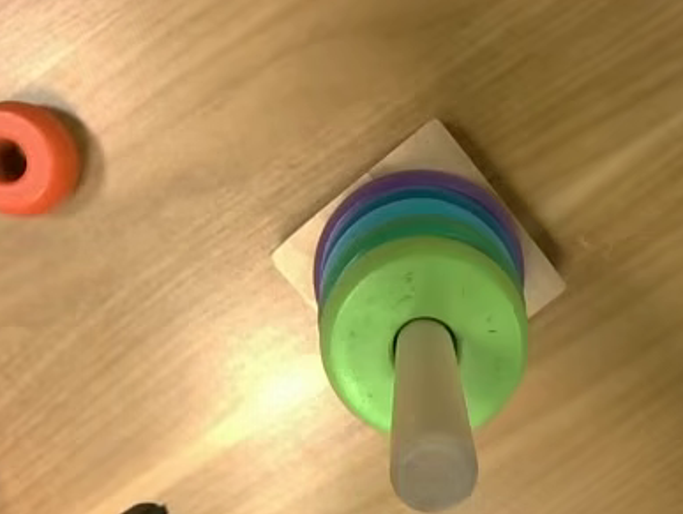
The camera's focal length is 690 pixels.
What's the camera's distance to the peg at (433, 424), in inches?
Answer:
4 in
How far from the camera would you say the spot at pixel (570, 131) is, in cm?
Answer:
27 cm
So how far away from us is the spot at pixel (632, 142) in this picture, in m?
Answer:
0.27 m
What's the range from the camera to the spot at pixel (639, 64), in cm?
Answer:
27 cm
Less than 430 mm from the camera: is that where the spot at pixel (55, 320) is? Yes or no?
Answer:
Yes
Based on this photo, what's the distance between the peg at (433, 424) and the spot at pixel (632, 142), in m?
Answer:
0.20 m
